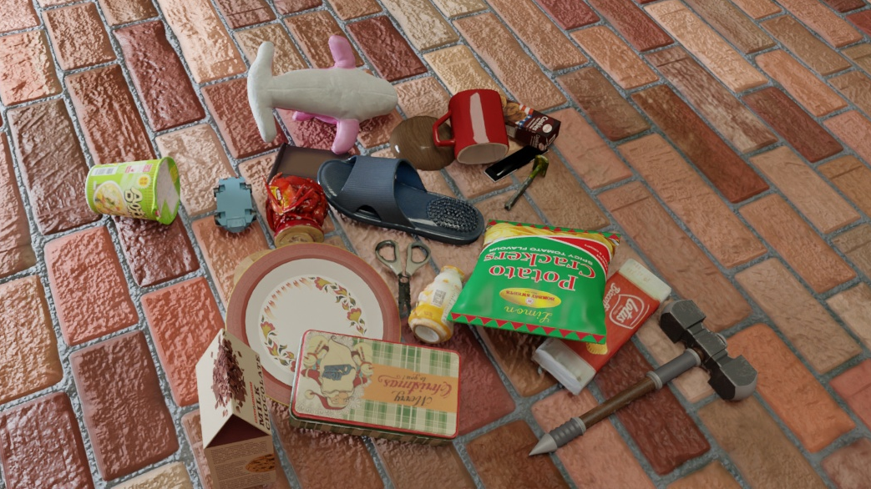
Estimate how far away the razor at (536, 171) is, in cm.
121.1
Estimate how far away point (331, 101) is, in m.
1.163
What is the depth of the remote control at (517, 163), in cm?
125.5
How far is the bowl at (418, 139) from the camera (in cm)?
125.5
